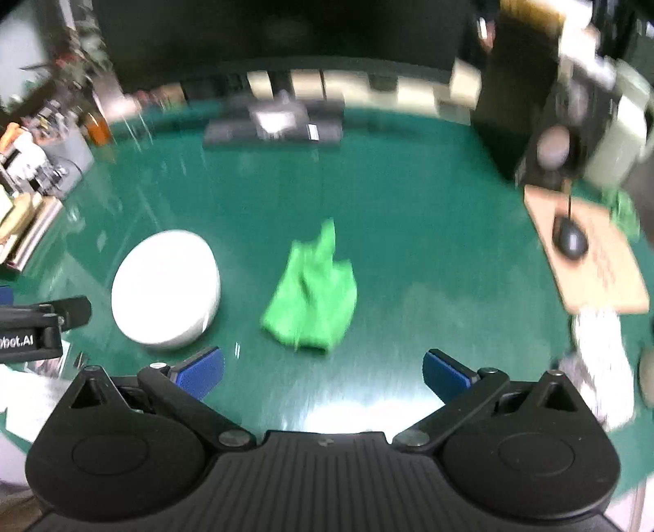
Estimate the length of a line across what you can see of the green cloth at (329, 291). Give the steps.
True size ≈ 7.6 cm
Opposite edges: (283, 272), (356, 303)
Apparent size = √((356 - 283)² + (303 - 272)²) = 79 px
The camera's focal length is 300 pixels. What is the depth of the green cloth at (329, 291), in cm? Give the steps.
Depth = focal length × true size / apparent size = 300 × 7.6 / 79 = 28.9 cm
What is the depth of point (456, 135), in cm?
44.8
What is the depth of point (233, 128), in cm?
41.8
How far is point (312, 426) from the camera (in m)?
0.228
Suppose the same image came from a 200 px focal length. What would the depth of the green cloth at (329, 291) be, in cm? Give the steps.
Depth = focal length × true size / apparent size = 200 × 7.6 / 79 = 19.2 cm
